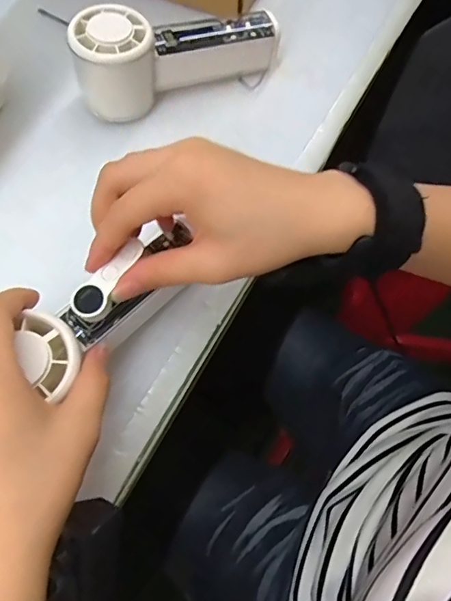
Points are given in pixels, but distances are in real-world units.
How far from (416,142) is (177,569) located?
51.5 centimetres

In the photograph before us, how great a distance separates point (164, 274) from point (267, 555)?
31.9cm

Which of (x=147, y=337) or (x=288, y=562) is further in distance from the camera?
(x=288, y=562)

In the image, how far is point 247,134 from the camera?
0.369 metres

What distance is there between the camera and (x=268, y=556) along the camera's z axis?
43.0cm

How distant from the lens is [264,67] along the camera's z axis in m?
0.381

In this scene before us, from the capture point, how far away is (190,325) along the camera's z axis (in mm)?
301

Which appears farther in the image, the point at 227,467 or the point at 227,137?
the point at 227,467

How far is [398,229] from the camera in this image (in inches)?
9.11

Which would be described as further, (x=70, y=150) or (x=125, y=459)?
(x=70, y=150)

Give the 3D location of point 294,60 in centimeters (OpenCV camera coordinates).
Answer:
(5.8, -20.2, 39.9)

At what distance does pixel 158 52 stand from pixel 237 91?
6.8cm

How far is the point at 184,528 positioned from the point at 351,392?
8.38 inches

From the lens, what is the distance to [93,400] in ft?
0.731

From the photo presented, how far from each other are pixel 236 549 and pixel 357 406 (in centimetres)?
17.6

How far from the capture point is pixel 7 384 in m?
0.195

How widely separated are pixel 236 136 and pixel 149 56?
0.274 ft

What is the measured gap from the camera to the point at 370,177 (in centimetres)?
23.5

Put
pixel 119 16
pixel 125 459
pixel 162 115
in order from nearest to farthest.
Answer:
pixel 125 459, pixel 119 16, pixel 162 115

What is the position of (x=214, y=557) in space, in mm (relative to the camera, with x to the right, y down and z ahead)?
(-10, 237, 438)

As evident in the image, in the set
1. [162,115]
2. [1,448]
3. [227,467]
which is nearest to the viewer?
[1,448]

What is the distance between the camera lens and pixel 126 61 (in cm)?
31.9

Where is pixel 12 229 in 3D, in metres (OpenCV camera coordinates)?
(-0.151, -0.050, 0.337)
